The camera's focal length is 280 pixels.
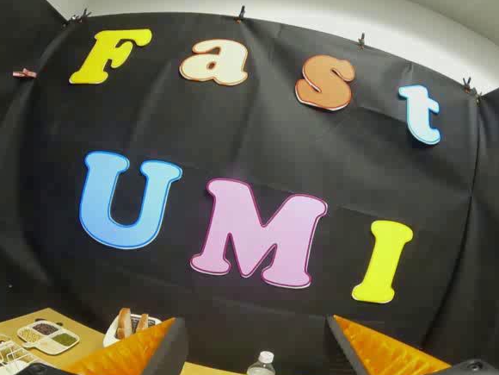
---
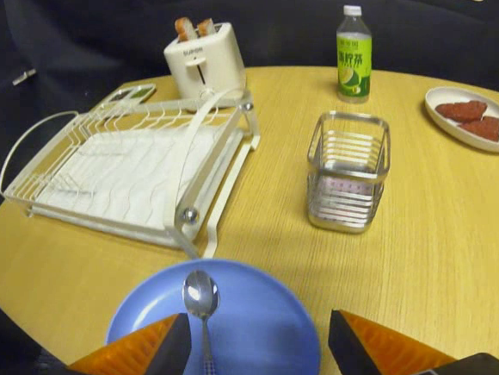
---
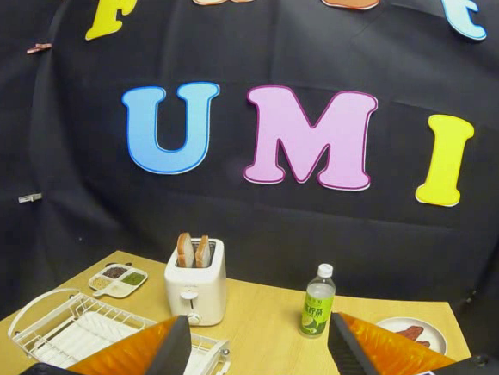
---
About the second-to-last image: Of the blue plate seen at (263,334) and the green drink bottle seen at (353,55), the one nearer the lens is the blue plate.
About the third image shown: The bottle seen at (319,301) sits 0.494 meters from the camera.
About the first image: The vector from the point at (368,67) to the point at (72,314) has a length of 1.442 meters.
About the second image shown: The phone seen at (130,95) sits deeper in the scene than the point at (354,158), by 0.363 meters.
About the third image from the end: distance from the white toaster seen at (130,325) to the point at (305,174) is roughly 0.644 meters
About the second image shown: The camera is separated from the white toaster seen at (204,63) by 0.439 meters.
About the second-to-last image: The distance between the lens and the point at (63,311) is 0.260 meters.
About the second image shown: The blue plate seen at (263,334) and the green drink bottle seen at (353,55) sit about 0.458 meters from each other.
